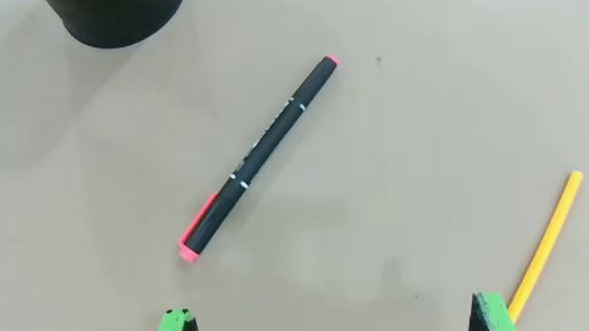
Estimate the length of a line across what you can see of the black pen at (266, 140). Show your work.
Actual span: about 13.0 cm
Edge pixels: (182, 257), (327, 57)
Apparent span = sqrt((327 - 182)^2 + (257 - 57)^2) = 247 px
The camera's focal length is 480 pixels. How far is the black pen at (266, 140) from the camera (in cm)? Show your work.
Depth = focal length * actual span / apparent span = 480 * 13.0 / 247 = 25.3 cm
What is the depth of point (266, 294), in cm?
24.2
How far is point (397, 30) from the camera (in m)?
0.264
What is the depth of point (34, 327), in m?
0.222
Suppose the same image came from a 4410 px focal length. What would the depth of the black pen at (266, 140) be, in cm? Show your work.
Depth = focal length * actual span / apparent span = 4410 * 13.0 / 247 = 232.1 cm
